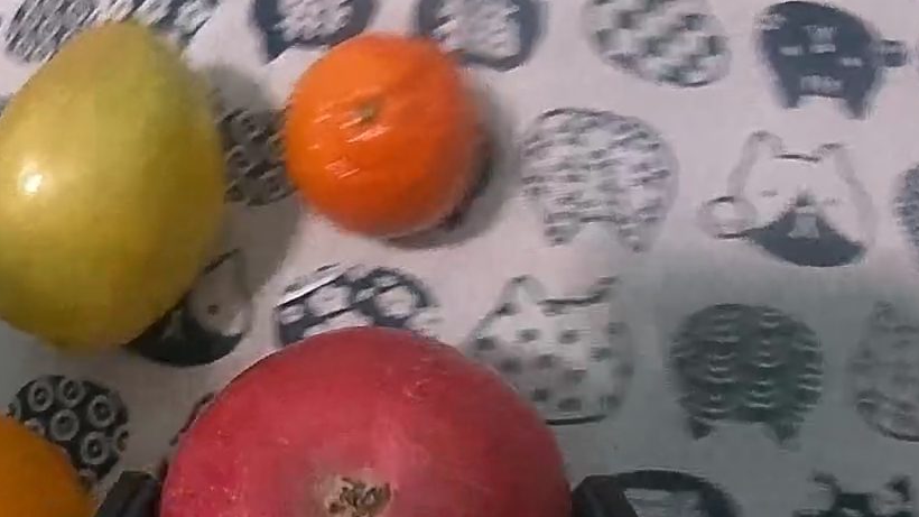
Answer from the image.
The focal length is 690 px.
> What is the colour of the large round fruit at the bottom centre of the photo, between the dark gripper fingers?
Pinkish red
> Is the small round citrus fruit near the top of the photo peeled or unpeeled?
Unpeeled
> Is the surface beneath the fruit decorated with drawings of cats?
Yes, the surface is decorated with drawings of cats.
> How wide do my fingers need to spread to hold the small tangerine at (x=382, y=135)? Give it in metres.
0.047
